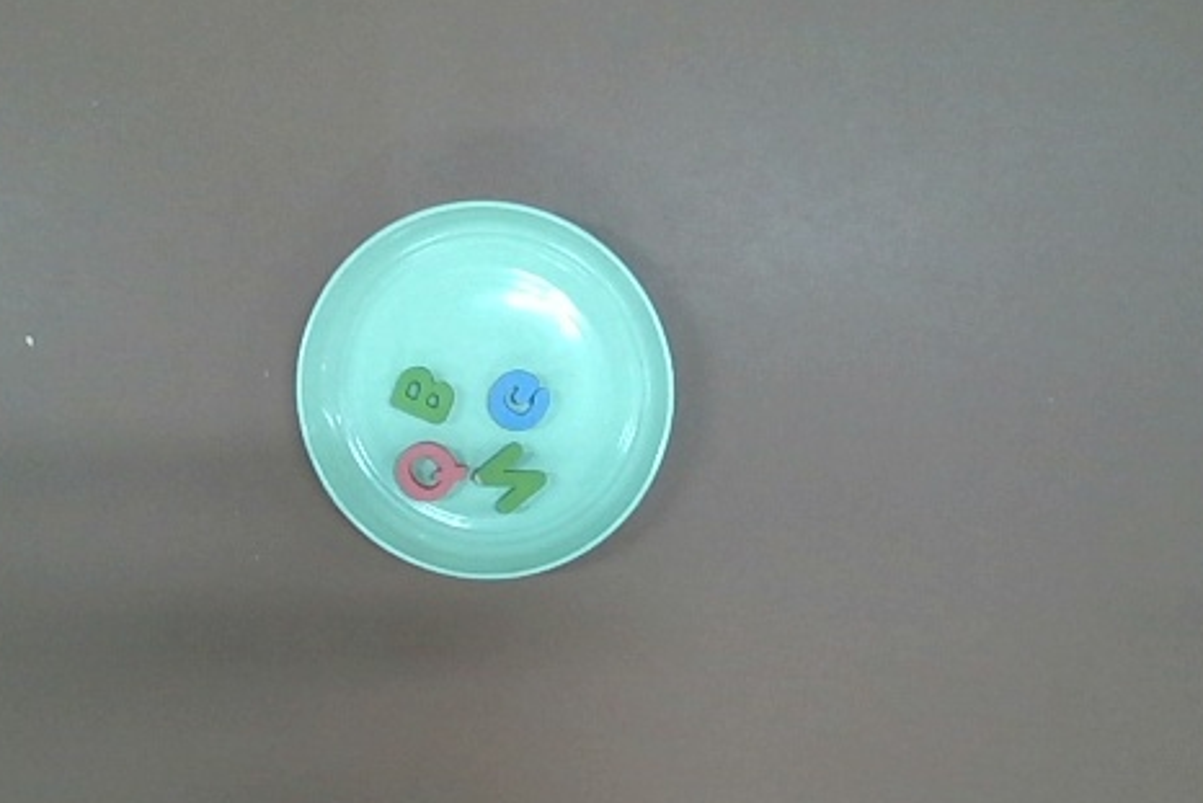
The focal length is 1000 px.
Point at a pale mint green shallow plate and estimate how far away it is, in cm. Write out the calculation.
Position in the image: (486, 365)
Edges: (485, 202), (485, 577)
Apparent size = 577 - 202 = 375 px
True size ≈ 19.8 cm
Distance from the camera = focal length * true size / apparent size = 1000 * 19.8 / 375 = 52.8 cm
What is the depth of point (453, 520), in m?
0.558
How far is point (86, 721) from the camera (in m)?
0.587
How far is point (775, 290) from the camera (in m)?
0.538
